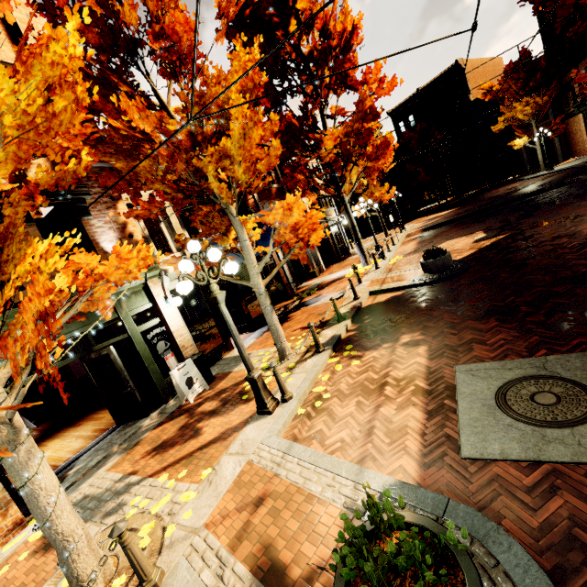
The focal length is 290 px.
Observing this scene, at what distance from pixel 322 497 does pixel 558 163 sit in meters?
38.9

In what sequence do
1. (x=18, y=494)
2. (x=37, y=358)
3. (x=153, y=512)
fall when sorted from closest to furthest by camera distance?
(x=37, y=358), (x=153, y=512), (x=18, y=494)

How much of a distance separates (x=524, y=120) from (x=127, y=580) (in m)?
38.1

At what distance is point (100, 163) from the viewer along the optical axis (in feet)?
27.2

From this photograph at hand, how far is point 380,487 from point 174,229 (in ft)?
32.3

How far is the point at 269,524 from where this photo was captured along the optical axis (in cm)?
358

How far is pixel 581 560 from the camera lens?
2.33 metres

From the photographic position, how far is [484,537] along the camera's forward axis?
8.47ft

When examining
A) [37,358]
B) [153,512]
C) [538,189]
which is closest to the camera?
[37,358]

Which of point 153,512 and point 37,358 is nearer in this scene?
point 37,358

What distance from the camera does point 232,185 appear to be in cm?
704

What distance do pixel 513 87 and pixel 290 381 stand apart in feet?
110

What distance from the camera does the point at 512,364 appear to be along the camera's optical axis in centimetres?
471

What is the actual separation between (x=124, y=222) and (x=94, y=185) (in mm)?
1159

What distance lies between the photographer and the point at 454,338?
614 cm

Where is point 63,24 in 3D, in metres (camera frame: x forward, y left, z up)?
(5.66, 4.43, 5.20)

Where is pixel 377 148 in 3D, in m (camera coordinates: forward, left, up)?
(14.23, -4.07, 7.05)

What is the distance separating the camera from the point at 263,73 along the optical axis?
6.56 meters

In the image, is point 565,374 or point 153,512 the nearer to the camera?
point 565,374

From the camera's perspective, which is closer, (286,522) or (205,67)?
(286,522)

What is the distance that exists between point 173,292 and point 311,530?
8.21 meters

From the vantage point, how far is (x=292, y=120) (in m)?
12.3

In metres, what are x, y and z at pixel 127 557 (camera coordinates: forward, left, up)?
(3.25, 1.84, -2.92)
